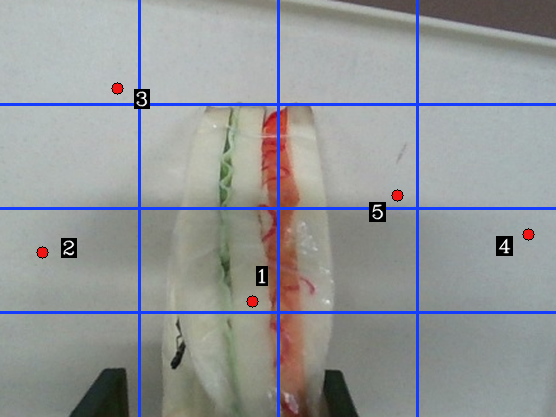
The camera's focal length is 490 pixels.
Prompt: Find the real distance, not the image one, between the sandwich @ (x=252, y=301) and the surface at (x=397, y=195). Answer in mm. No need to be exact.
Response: 109

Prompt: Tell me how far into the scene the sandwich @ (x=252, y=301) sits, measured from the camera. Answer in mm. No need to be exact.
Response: 148

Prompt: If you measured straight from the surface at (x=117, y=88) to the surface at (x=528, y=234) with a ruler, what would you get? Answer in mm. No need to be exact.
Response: 202

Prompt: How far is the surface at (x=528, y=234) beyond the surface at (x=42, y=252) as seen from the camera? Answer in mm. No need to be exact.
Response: 37

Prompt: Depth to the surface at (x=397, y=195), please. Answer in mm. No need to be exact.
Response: 230

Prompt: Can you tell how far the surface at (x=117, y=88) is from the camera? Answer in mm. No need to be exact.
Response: 203

